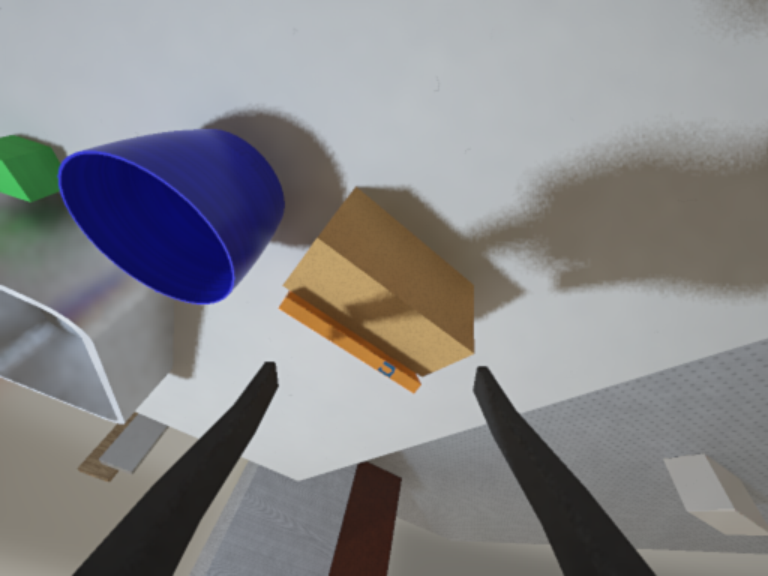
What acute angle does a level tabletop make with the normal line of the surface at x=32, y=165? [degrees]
0°
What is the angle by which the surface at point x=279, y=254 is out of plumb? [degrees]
90°
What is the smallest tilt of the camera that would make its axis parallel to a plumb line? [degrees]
43°
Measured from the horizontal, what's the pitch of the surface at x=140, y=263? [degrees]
89°
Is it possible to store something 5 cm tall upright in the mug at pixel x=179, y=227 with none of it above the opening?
yes
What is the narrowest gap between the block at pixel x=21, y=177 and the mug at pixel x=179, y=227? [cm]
11 cm
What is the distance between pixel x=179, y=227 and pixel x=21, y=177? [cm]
12 cm
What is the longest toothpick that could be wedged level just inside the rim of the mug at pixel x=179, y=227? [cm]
9 cm
